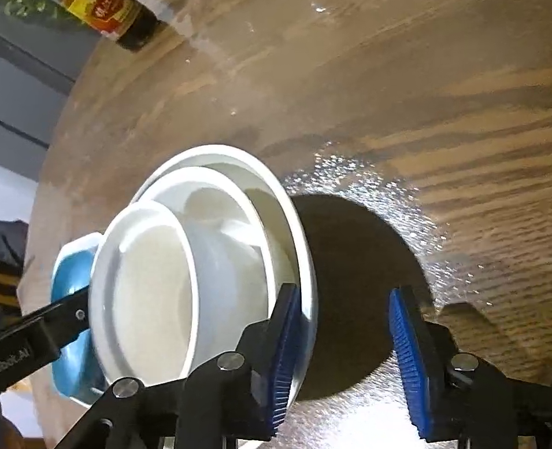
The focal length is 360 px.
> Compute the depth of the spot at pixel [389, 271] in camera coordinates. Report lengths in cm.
Around 15.2 cm.
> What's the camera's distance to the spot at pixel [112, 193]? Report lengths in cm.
The spot at pixel [112, 193] sits about 33.7 cm away.
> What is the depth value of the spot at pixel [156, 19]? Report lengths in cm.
Roughly 41.5 cm.
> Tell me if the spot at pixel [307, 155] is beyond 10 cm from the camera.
yep
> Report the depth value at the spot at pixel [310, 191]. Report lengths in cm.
The camera is 18.9 cm from the spot at pixel [310, 191].
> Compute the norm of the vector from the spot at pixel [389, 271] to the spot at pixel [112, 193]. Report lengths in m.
roughly 0.291 m
